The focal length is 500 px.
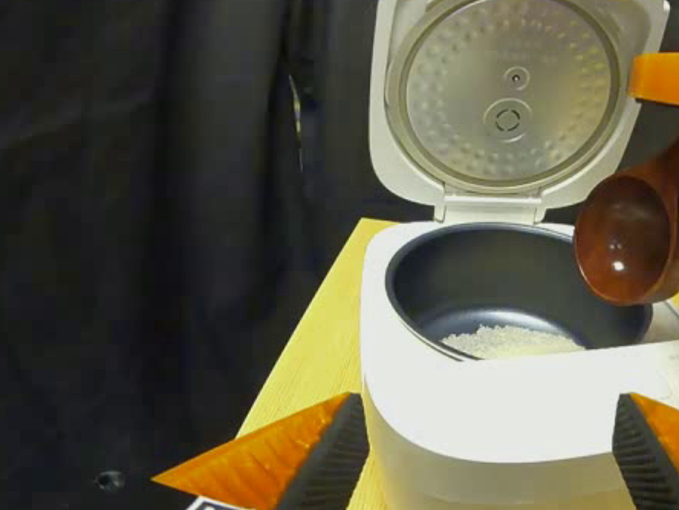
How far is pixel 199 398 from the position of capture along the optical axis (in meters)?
0.827

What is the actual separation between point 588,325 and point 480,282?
10.6cm

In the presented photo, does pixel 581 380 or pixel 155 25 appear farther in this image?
pixel 155 25

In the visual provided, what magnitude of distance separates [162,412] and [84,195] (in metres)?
0.426

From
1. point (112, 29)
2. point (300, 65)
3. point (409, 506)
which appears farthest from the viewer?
point (300, 65)

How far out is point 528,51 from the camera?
1.051 feet

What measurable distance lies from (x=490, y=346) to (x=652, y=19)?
34.6 centimetres

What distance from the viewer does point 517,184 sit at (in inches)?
15.92

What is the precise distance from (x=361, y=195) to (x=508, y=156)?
1.448 feet

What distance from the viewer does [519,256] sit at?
40.7 centimetres

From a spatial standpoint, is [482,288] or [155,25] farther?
[155,25]

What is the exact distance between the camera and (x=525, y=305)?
42.9cm

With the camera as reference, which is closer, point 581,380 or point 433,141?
point 581,380

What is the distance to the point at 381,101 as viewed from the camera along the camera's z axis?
0.354 meters

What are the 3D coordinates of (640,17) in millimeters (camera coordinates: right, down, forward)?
(221, -209, 281)

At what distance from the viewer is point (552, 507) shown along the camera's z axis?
0.678ft

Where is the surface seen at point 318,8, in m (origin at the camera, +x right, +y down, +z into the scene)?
(-0.058, -0.427, 0.681)

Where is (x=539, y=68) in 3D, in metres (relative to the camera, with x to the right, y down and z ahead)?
(0.149, -0.165, 0.329)

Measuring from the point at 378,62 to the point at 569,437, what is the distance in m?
0.301

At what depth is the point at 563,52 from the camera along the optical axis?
31.6 centimetres

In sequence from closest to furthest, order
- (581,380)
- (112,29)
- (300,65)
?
(581,380)
(112,29)
(300,65)

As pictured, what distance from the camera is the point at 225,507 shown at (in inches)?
3.47

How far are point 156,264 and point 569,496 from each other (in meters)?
0.633
